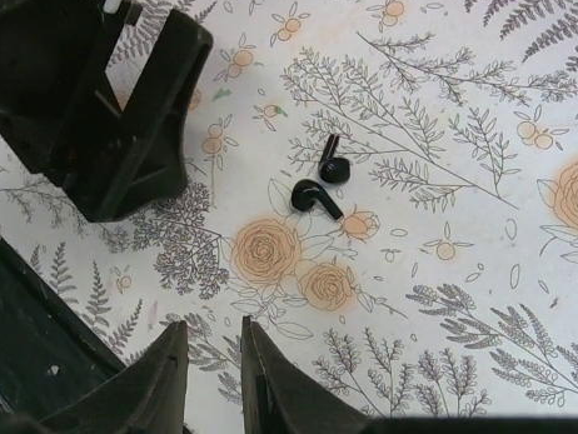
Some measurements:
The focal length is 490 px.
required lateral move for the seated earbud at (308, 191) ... right
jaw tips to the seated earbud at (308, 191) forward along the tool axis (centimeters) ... 13
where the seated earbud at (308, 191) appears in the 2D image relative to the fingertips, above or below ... above
